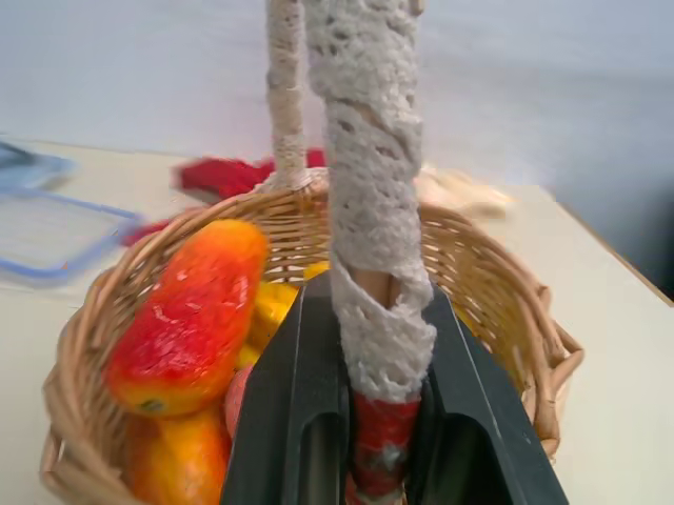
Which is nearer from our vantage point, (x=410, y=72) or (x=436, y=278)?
(x=410, y=72)

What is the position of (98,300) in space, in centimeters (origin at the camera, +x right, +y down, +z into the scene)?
(-9.9, 2.1, 17.6)

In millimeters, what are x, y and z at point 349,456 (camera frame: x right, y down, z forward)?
(3, 33, 65)

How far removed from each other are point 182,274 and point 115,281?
30 millimetres

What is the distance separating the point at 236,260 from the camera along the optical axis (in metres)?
0.208

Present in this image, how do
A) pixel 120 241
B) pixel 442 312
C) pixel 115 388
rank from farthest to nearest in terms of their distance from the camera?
pixel 120 241 > pixel 115 388 > pixel 442 312

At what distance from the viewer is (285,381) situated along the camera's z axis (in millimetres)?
60

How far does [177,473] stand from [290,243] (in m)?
0.149

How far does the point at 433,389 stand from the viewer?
60 millimetres

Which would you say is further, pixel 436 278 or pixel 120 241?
pixel 120 241

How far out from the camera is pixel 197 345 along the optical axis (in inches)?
6.78

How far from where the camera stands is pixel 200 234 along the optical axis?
0.709ft

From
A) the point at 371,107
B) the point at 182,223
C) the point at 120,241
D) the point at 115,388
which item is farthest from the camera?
the point at 120,241

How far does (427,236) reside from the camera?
0.811ft

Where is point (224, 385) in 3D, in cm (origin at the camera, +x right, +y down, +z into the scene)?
(-4.6, 5.8, 17.9)

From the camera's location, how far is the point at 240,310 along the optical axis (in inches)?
7.70

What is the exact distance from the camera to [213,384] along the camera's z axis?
172 millimetres

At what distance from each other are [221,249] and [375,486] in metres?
0.159

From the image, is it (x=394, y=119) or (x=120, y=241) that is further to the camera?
(x=120, y=241)

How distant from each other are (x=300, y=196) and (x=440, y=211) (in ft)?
0.283

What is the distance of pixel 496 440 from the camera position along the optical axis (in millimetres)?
54

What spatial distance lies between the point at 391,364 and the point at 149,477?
0.475 ft
